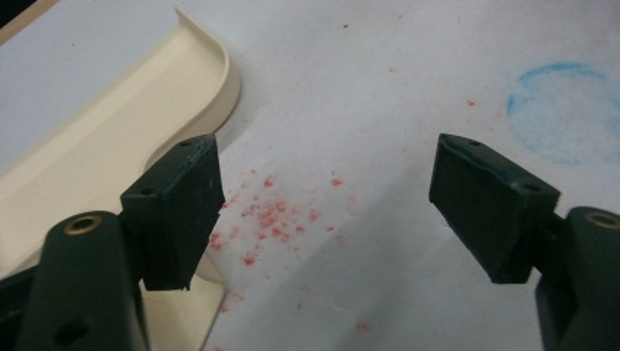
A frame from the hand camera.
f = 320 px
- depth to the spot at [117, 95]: 0.207 m
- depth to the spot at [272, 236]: 0.138 m
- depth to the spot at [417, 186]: 0.130 m
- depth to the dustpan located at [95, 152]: 0.191 m
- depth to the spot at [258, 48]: 0.192 m
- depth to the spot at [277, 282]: 0.129 m
